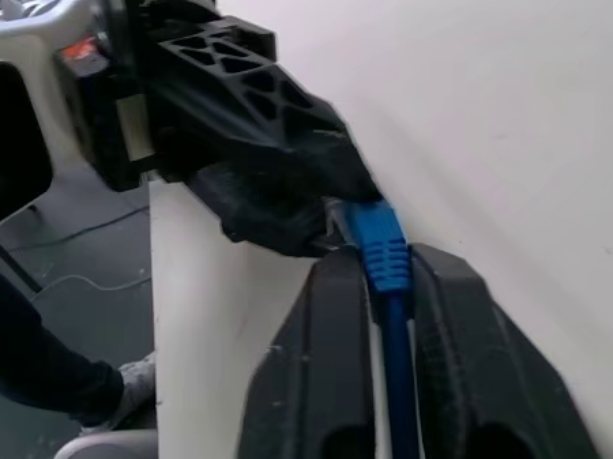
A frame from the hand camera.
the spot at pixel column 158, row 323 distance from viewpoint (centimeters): 24
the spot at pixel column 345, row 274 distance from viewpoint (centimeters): 8
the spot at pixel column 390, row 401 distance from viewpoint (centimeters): 8
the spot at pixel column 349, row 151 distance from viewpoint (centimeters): 11
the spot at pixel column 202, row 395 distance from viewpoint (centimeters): 20
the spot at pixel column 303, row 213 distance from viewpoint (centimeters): 13
